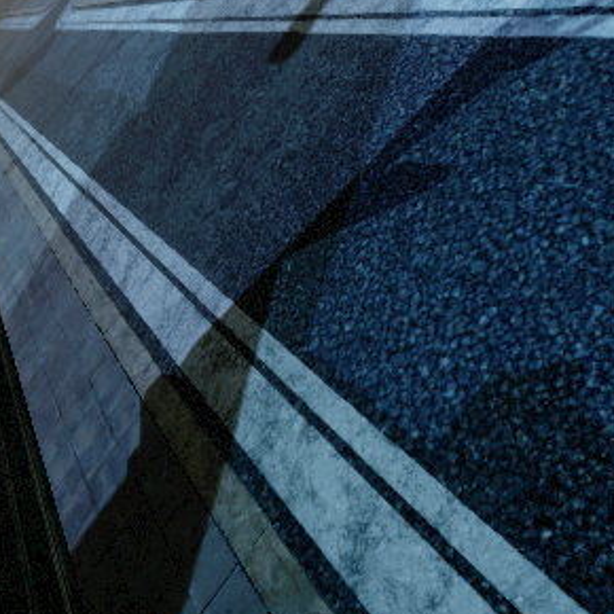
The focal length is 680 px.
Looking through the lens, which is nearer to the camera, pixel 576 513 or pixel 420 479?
pixel 576 513

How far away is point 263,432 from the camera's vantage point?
4.50 metres

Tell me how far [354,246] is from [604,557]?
284 centimetres

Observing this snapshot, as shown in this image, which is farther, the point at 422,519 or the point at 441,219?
the point at 441,219

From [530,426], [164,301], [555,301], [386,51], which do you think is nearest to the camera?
[530,426]

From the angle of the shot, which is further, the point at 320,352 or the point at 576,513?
the point at 320,352

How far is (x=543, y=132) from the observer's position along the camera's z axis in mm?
4052

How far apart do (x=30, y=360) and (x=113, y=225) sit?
1905 millimetres

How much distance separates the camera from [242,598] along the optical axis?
3784 millimetres

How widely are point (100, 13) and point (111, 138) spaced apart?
8830mm

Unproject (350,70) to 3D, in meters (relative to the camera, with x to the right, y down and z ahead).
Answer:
(0.43, -2.19, 6.37)

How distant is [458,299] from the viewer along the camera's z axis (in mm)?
3840

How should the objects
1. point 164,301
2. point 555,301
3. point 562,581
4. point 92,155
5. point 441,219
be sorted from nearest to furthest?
point 562,581 → point 555,301 → point 441,219 → point 164,301 → point 92,155

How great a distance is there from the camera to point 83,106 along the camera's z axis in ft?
44.8

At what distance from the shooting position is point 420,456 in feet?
11.3

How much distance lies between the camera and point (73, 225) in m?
10.1

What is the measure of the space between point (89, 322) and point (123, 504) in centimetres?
284

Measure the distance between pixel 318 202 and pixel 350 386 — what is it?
76.8 inches

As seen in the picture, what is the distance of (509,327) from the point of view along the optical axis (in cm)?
347

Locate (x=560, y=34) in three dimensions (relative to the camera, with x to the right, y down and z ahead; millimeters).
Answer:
(1710, -1821, 4424)

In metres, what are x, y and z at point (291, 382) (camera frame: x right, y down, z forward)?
(-0.09, 0.51, 4.57)

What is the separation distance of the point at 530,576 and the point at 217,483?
7.76 feet

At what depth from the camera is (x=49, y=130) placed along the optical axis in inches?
580
